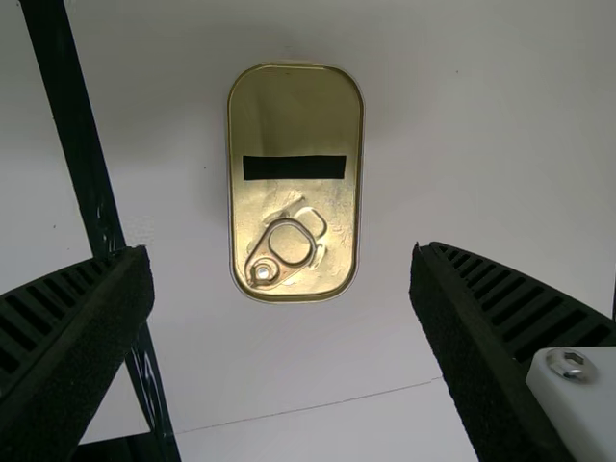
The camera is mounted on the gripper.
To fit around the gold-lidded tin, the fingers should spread 5.7cm.
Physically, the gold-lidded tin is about 10.1cm in length.
